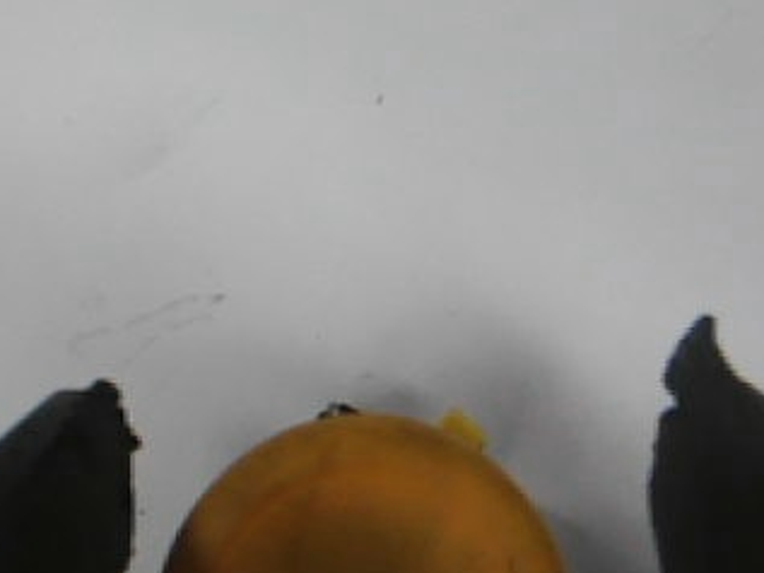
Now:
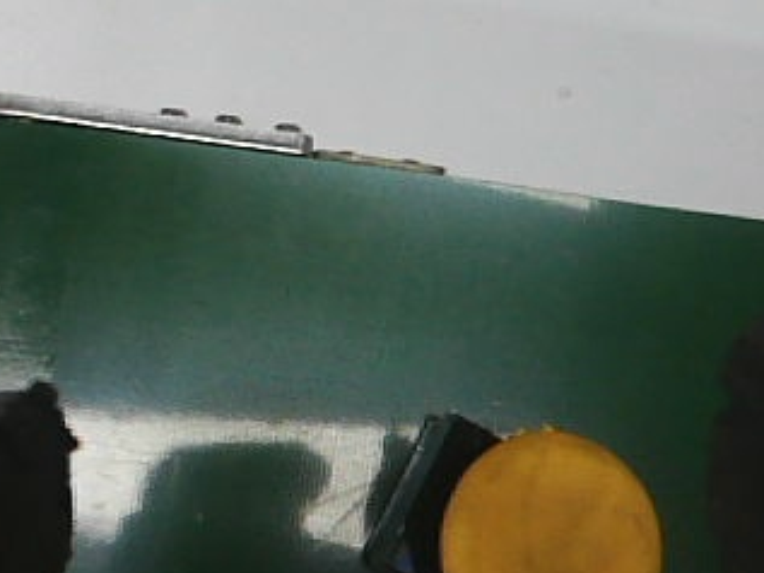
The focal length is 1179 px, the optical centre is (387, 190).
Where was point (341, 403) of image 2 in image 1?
out of view
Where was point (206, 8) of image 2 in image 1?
out of view
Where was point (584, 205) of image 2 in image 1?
out of view
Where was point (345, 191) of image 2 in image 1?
out of view
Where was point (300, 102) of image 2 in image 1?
out of view
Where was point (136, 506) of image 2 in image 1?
out of view
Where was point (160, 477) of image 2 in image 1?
out of view
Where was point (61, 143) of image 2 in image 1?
out of view
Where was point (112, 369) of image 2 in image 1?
out of view
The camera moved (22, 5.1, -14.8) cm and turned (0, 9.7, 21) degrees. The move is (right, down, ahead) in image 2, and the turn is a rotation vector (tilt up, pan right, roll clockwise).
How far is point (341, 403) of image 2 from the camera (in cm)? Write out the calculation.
Same point in image 1: out of view, so can't triangulate
Estimated depth ≈ 27.1 cm
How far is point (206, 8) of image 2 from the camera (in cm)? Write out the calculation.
Same point in image 1: out of view, so can't triangulate
Estimated depth ≈ 35.7 cm
